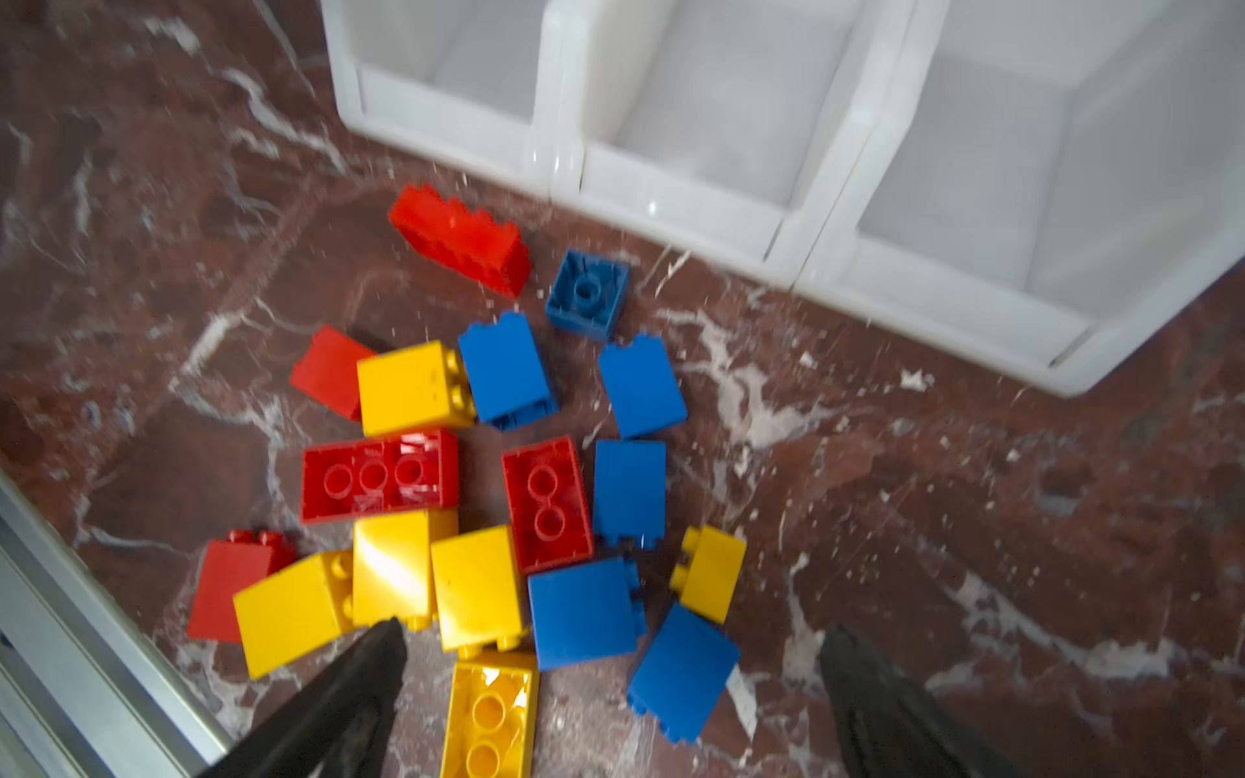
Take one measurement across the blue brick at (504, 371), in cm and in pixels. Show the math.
Actual span ≈ 3.2 cm
Opposite edges: (470, 384), (539, 360)
Span in pixels = sqrt((539 - 470)^2 + (384 - 360)^2) = 73 px
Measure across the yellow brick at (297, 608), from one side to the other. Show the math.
Actual span ≈ 3.3 cm
Opposite edges: (279, 572), (318, 648)
Span in pixels = sqrt((318 - 279)^2 + (648 - 572)^2) = 85 px
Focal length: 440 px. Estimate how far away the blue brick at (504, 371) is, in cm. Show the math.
Depth = focal length * actual span / span in pixels = 440 * 3.2 / 73 = 19.3 cm
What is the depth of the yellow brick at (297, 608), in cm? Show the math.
Depth = focal length * actual span / span in pixels = 440 * 3.3 / 85 = 17.1 cm
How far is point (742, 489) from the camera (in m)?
0.21
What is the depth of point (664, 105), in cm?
25.0
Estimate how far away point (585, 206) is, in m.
0.21
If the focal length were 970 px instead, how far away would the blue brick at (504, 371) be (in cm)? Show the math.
Depth = focal length * actual span / span in pixels = 970 * 3.2 / 73 = 42.5 cm
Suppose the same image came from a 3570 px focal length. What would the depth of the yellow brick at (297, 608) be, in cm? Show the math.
Depth = focal length * actual span / span in pixels = 3570 * 3.3 / 85 = 138.6 cm
